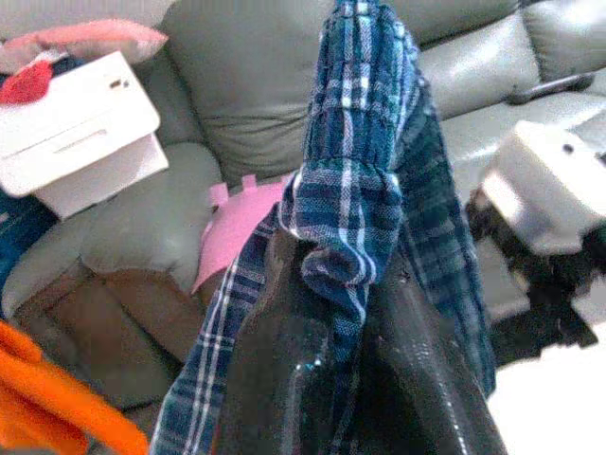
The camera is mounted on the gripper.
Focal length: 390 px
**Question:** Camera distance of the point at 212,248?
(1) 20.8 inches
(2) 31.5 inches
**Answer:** 2

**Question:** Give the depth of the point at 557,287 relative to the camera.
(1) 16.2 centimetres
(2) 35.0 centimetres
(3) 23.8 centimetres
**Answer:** 1

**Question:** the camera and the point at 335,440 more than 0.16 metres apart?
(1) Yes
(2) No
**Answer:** 2

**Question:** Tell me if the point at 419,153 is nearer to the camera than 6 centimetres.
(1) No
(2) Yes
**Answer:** 1

